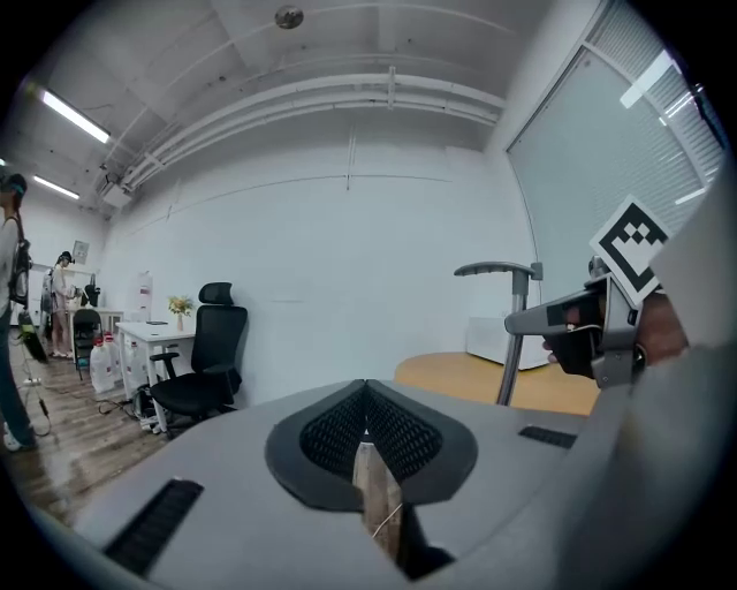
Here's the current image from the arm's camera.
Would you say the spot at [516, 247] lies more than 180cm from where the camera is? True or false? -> false
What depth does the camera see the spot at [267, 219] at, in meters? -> 1.294m
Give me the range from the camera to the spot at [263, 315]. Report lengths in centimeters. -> 123.3cm
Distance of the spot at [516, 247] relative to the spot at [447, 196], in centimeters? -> 72.4cm
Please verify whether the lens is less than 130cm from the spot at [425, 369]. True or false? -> true
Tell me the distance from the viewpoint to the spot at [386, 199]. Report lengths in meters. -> 1.277m
